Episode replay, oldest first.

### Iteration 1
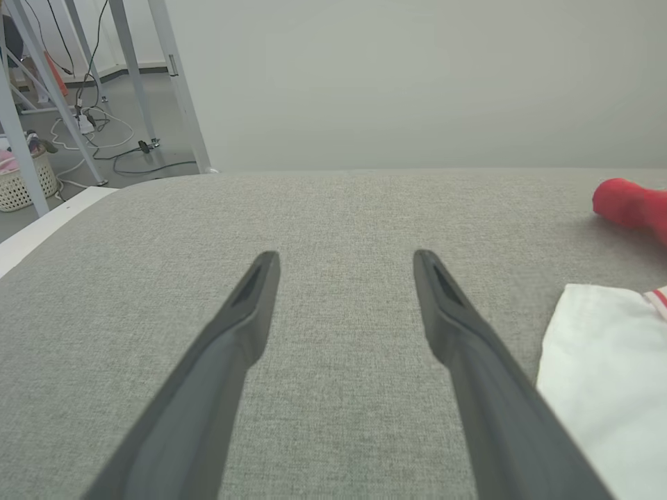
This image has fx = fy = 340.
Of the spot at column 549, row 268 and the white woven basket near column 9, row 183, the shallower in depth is the spot at column 549, row 268.
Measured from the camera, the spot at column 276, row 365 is 7.7 inches away.
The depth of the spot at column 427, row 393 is 7.1 inches.

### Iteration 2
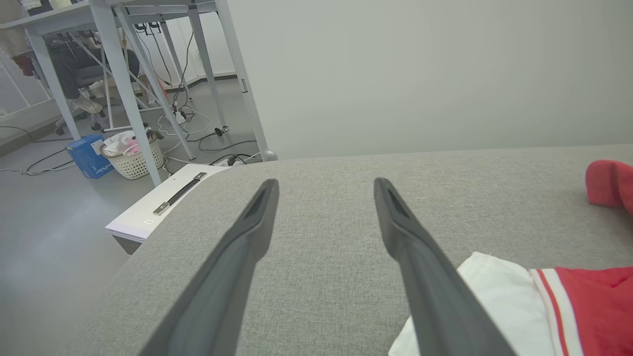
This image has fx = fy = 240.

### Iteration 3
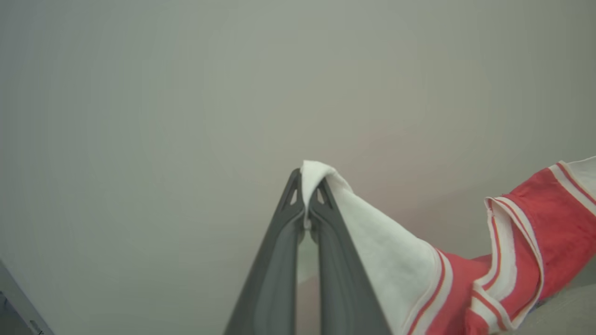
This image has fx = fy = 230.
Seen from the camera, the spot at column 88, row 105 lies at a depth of 9.5 inches.
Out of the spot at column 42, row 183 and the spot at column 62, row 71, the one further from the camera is the spot at column 42, row 183.
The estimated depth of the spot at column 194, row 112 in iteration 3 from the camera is 10.3 inches.
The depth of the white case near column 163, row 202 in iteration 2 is 27.5 inches.
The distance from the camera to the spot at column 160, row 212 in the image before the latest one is 26.6 inches.
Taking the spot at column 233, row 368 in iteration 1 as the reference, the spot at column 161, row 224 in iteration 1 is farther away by 10.0 inches.
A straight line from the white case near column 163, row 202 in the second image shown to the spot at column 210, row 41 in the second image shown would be 99.4 inches long.
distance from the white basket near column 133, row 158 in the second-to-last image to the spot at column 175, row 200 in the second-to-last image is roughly 25.2 inches
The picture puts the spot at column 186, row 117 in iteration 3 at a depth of 10.4 inches.
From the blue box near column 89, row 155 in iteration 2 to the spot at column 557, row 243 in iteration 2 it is 68.6 inches.
